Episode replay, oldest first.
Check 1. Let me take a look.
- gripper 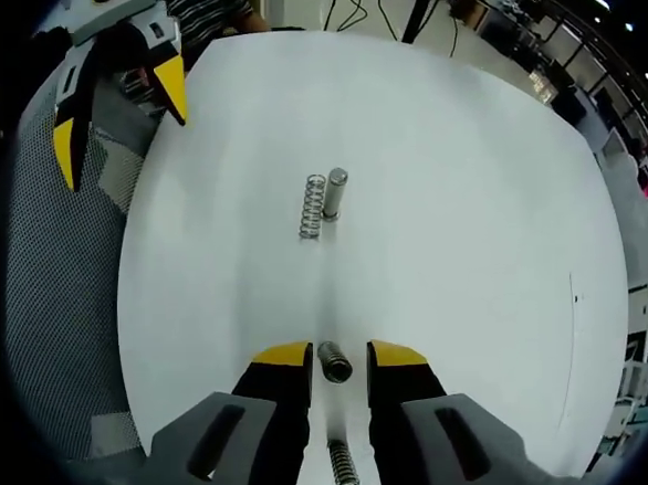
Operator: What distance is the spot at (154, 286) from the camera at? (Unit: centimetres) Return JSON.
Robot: {"value_cm": 16.4}
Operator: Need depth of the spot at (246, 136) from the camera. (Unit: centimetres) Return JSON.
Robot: {"value_cm": 21.2}
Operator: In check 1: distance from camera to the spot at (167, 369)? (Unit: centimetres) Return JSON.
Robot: {"value_cm": 14.4}
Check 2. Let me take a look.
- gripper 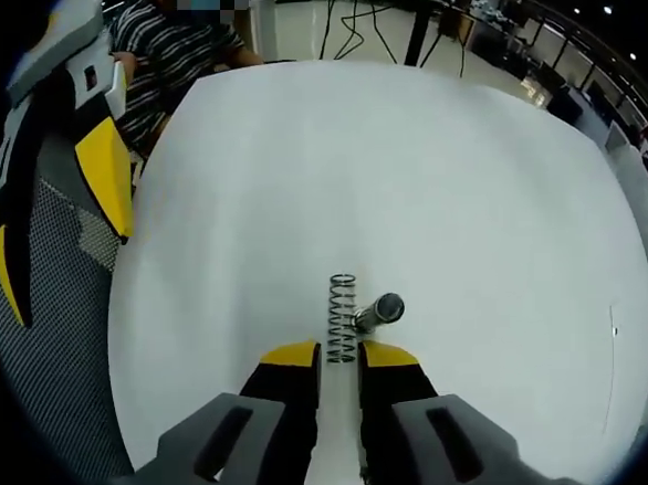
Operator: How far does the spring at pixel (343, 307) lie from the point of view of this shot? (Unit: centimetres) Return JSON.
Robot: {"value_cm": 13.5}
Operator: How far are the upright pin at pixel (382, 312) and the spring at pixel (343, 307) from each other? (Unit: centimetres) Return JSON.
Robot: {"value_cm": 5.8}
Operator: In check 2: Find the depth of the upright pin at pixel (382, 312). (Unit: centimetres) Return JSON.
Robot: {"value_cm": 7.9}
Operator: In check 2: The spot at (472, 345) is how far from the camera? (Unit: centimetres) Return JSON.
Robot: {"value_cm": 12.3}
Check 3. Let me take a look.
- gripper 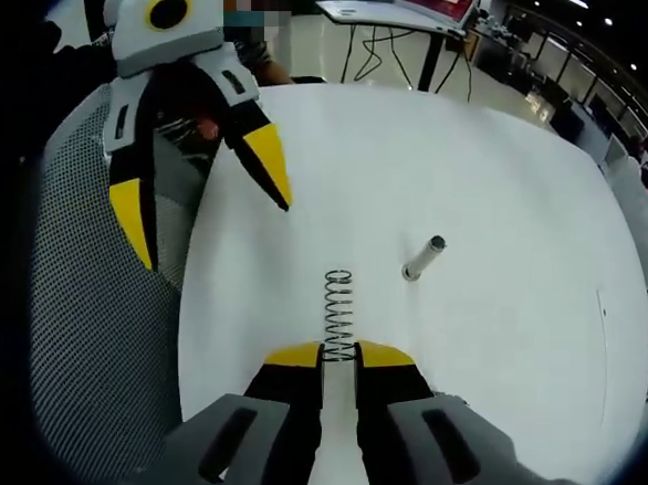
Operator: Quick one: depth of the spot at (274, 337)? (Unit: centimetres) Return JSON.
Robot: {"value_cm": 17.0}
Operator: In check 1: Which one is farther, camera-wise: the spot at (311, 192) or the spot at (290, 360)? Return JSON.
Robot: {"value": "spot at (311, 192)"}
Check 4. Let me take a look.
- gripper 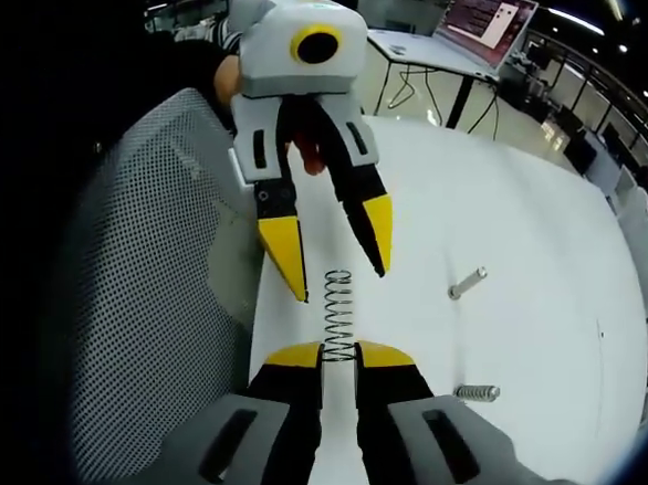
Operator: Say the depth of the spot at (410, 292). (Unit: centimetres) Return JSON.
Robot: {"value_cm": 22.7}
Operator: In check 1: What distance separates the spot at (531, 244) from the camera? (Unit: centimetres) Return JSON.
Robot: {"value_cm": 20.7}
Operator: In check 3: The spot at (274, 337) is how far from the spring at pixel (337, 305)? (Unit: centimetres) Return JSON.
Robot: {"value_cm": 5.7}
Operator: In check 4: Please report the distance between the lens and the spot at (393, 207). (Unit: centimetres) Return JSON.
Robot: {"value_cm": 28.7}
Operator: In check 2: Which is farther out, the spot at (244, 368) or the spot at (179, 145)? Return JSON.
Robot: {"value": "spot at (179, 145)"}
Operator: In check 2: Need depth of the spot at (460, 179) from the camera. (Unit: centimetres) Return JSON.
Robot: {"value_cm": 18.2}
